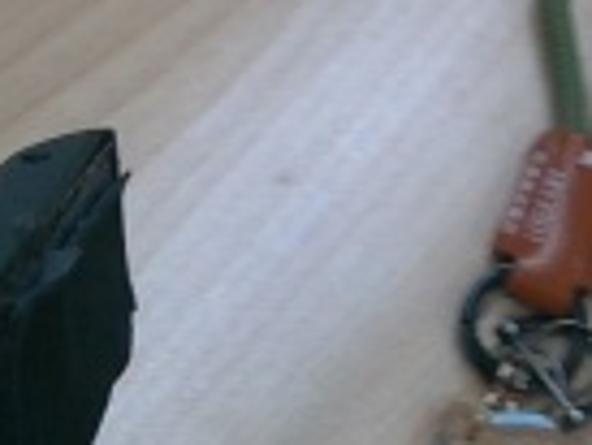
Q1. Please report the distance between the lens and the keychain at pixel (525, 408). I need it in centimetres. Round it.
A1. It's 19 centimetres away.

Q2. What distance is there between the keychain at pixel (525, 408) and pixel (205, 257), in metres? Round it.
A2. Around 0.07 metres.

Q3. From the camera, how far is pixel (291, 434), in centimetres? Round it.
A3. Looks like 19 centimetres.

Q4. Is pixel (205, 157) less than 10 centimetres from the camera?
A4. No

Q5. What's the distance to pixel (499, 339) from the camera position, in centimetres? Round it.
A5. It's about 19 centimetres away.

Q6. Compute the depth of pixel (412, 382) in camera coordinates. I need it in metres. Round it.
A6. Roughly 0.20 metres.

